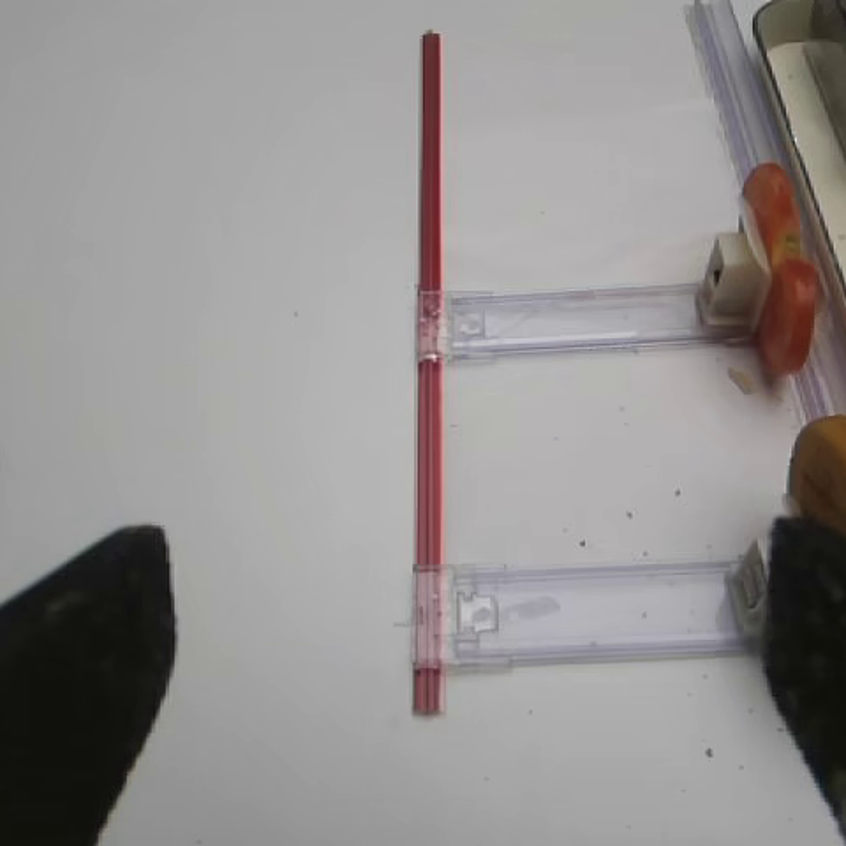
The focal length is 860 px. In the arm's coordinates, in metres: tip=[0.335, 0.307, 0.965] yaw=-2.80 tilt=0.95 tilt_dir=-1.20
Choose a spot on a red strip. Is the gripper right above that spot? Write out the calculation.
Red strip: at (429, 489)
Going straight down, the gripper lands at: (485, 802)
Gap right in the image ≈ -0.021 m
Gap up in the image ≈ 0.119 m
Image right, in the arm's axes = (cos(yaw), sin(yaw)) = (cos(-2.80), sin(-2.80)) = (-0.942, -0.335)
Image up, in the arm's axes = (-sin(yaw), cos(yaw)) = (0.335, -0.942)
Move = gap right × image right + gap up × image up = -0.021 × (-0.942, -0.335) + 0.119 × (0.335, -0.942) = (0.060, -0.105) m
New position = tip + move = (0.335, 0.307) + (0.060, -0.105) = (0.395, 0.202) m
Distance to move = √(0.060² + (-0.105)²) = 0.121 m
Lined up (within 0.02 m)? 0.121 ≥ 0.02, so no
